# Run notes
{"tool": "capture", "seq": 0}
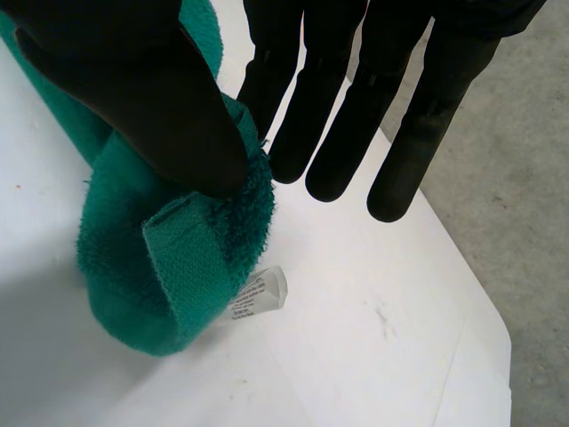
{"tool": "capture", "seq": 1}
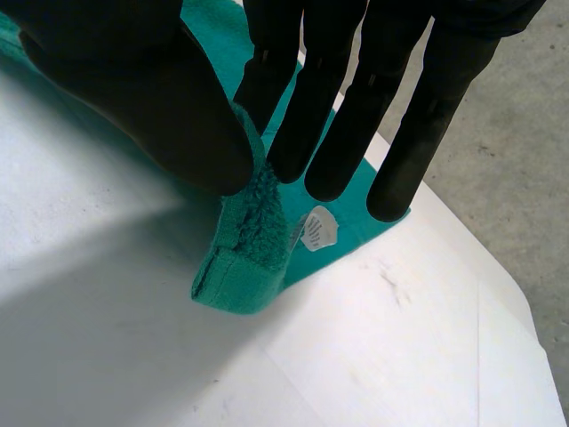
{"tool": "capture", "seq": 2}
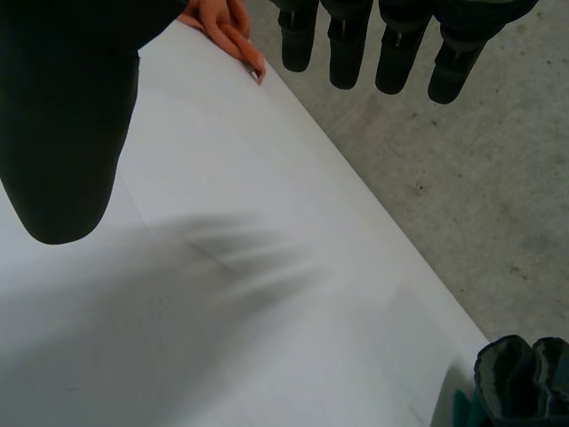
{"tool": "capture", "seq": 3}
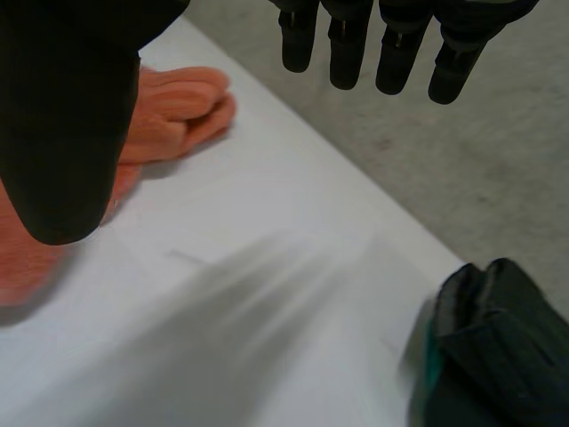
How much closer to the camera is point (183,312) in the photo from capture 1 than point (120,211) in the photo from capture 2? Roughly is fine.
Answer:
5 centimeters.
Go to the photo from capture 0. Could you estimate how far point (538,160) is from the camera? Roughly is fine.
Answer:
58 centimeters.
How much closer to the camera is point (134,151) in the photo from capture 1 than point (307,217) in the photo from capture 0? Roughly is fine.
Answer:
16 centimeters.
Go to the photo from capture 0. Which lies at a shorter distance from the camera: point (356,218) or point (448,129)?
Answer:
Point (356,218).
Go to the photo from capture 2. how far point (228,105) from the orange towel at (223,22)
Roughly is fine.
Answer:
23 centimeters.
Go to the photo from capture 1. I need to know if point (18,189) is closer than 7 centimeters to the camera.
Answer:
Nope.
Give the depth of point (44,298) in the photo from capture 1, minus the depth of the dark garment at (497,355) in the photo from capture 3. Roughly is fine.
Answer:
-10 centimeters.
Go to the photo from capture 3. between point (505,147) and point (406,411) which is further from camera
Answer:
Point (505,147).
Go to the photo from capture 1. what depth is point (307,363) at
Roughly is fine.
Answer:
19 centimeters.
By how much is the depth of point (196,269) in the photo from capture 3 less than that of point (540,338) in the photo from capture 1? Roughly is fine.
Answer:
34 centimeters.
